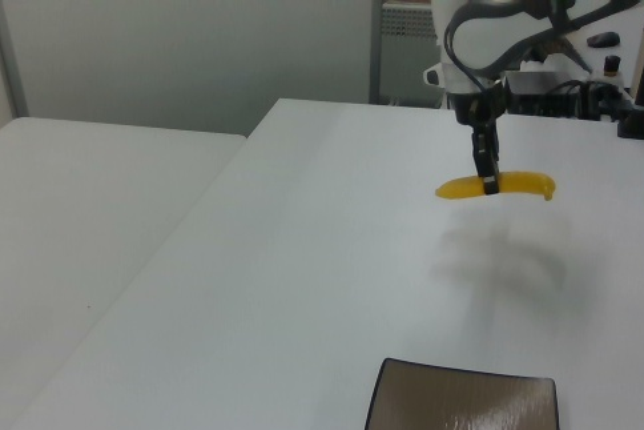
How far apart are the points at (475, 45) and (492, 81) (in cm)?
15.9
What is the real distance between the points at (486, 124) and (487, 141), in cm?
2.7
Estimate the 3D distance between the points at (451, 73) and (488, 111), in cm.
8.2
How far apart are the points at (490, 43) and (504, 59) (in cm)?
3.0
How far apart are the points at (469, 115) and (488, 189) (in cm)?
13.4
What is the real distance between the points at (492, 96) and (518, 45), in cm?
18.5
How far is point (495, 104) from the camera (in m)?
1.232
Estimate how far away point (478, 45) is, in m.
1.062
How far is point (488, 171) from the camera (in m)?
1.278
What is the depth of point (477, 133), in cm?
125.5
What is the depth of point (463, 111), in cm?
124.7
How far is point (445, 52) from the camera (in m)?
1.210
